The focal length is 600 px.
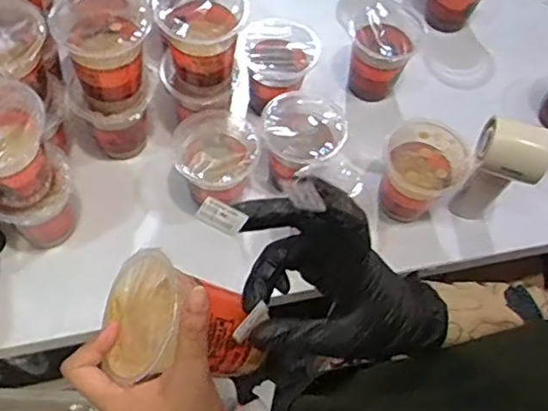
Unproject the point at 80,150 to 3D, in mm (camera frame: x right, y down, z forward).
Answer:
(-234, -67, 720)

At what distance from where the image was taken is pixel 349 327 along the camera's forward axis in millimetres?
398

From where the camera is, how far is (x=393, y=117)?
779 mm

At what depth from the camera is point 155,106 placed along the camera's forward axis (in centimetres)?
72.5

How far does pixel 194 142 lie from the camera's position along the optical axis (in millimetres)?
627

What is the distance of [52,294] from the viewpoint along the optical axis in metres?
0.64

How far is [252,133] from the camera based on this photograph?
626 mm

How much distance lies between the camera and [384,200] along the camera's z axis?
71.9 cm

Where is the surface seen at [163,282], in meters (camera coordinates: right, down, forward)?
(-0.075, 0.052, 0.403)

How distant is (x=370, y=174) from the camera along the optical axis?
74.1cm

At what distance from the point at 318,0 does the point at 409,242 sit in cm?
39.1

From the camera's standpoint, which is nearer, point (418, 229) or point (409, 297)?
point (409, 297)

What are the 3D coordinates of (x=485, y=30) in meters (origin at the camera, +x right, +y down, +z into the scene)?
(0.297, -0.246, 0.861)

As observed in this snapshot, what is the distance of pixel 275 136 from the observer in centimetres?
63.3

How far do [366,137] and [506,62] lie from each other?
0.24 m

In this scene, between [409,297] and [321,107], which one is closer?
[409,297]

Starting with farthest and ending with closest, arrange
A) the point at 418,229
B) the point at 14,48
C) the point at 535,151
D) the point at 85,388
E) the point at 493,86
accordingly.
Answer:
the point at 493,86, the point at 418,229, the point at 535,151, the point at 14,48, the point at 85,388

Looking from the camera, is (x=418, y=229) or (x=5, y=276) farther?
(x=418, y=229)

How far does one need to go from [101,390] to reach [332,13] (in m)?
0.63

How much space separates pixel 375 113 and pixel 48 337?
0.47 meters

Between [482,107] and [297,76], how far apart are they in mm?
273

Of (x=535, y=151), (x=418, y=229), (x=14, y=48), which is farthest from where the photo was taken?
(x=418, y=229)

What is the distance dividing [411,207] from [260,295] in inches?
14.13
